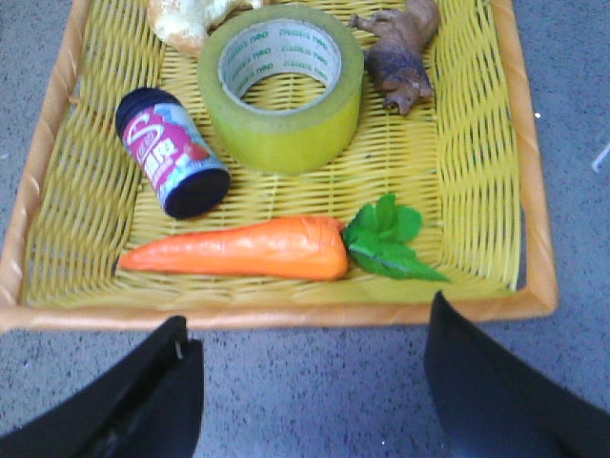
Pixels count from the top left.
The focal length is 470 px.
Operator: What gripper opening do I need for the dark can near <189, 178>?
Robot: 0.043 metres.
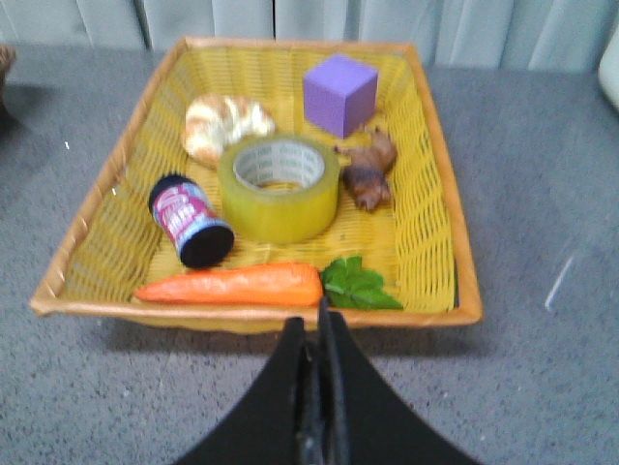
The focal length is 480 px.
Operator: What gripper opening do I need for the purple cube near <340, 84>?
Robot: 0.090 metres.
